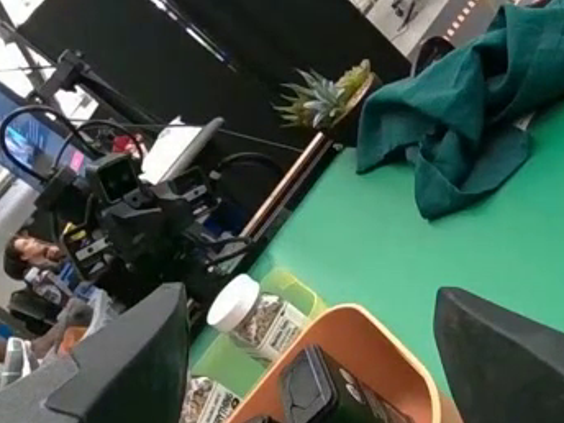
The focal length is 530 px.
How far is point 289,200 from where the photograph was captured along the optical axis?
0.86 metres

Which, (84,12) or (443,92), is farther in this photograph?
(84,12)

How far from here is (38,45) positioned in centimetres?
203.0

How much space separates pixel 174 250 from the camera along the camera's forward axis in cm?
76.4

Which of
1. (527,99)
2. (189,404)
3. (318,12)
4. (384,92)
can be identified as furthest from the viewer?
(318,12)

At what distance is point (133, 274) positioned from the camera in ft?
2.37

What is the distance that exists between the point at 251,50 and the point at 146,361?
2.26 meters

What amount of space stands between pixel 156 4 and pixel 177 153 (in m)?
1.17

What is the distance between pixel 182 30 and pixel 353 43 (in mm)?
735

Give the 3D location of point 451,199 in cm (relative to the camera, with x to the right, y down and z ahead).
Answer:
(13.7, -1.0, 43.7)

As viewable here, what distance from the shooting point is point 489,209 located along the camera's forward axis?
40.5 centimetres

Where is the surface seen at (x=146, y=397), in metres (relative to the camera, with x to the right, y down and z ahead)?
(-0.021, 0.028, 0.079)

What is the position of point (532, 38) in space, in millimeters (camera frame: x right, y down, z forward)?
(194, -134, 419)

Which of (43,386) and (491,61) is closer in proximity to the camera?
(43,386)

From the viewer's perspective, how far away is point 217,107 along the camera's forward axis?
2203 millimetres

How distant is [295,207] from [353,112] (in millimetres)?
199

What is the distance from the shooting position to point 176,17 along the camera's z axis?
214.6 centimetres

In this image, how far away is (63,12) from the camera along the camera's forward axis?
2047mm

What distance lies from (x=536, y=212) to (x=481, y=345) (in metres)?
0.30

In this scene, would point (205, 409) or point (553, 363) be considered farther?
point (205, 409)

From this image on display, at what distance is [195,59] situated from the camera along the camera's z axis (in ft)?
7.14

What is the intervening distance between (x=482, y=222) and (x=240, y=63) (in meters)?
1.95

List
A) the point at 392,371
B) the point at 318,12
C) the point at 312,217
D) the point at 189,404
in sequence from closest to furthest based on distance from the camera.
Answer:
the point at 392,371
the point at 189,404
the point at 312,217
the point at 318,12
